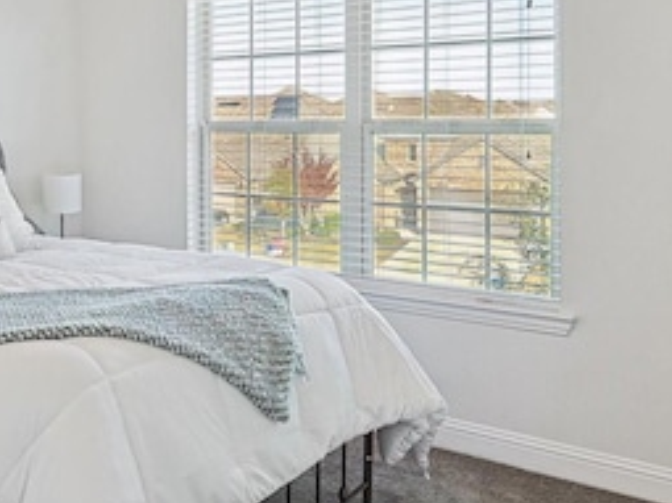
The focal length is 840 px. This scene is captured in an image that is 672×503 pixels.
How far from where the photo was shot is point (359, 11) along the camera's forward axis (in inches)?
145

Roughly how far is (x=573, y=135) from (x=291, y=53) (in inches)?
50.7

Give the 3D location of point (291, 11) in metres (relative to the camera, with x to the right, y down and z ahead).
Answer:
(-0.21, -1.12, 3.85)

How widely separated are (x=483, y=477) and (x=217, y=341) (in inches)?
65.7

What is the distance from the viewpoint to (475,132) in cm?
354

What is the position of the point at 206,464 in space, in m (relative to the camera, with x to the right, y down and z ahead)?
(-0.30, 0.47, 1.93)

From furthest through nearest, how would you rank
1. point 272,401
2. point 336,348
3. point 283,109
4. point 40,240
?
point 283,109 → point 40,240 → point 336,348 → point 272,401

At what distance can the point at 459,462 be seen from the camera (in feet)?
11.7

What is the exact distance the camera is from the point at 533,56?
3395mm

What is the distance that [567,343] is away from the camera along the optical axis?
346 centimetres

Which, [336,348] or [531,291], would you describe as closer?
[336,348]

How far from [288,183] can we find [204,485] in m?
2.25

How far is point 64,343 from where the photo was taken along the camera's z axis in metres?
1.79

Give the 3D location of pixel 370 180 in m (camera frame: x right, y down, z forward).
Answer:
(0.14, -0.32, 3.79)

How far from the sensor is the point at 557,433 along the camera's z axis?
3.50 metres

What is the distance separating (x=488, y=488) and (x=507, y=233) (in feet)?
3.11

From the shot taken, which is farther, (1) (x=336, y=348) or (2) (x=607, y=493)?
(2) (x=607, y=493)

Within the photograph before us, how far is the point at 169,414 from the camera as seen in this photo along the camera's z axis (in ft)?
6.09

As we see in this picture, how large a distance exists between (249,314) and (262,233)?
188 cm

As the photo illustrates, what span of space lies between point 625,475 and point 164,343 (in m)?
2.08

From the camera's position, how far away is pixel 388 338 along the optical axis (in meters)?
2.77

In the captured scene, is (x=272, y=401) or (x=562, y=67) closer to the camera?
(x=272, y=401)

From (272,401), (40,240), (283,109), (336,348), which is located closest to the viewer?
(272,401)
